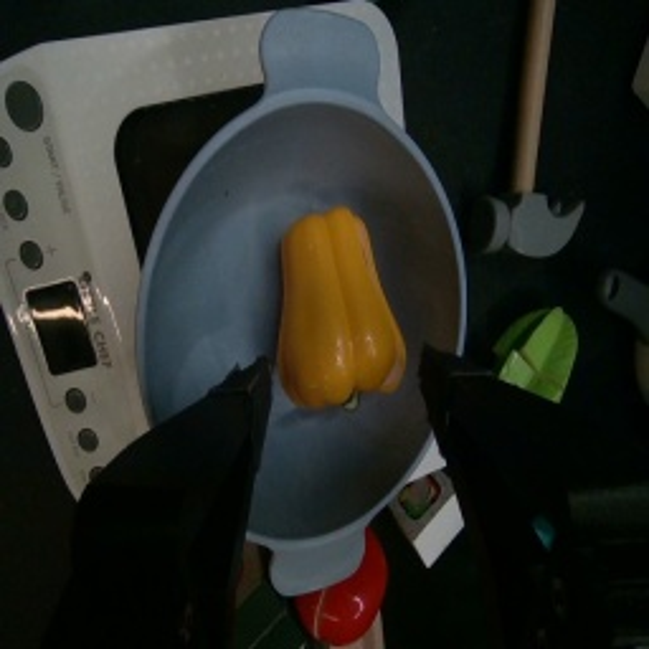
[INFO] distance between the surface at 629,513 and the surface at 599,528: 6 mm
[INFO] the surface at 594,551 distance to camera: 70 mm
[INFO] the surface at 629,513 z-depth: 71 mm
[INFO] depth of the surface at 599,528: 71 mm
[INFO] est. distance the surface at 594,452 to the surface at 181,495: 79 mm
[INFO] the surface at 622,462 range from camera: 74 mm
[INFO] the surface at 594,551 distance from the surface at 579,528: 4 mm
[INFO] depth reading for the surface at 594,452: 77 mm
